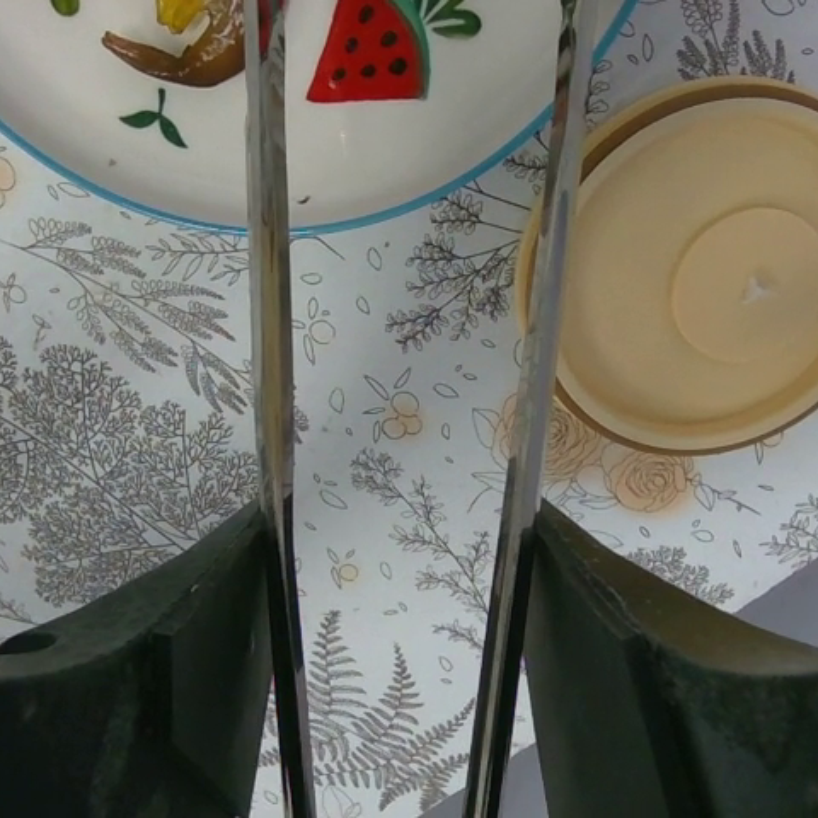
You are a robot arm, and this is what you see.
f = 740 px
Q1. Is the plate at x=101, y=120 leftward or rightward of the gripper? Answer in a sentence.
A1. Relative to the gripper, the plate at x=101, y=120 is on the left.

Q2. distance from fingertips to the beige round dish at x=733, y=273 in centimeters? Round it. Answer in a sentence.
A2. From the fingertips, the distance to the beige round dish at x=733, y=273 comes to 14 centimeters.

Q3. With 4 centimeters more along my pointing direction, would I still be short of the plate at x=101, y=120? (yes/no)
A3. yes

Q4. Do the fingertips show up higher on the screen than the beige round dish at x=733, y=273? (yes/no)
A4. No.

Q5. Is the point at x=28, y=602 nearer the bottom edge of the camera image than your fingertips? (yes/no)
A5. Yes.

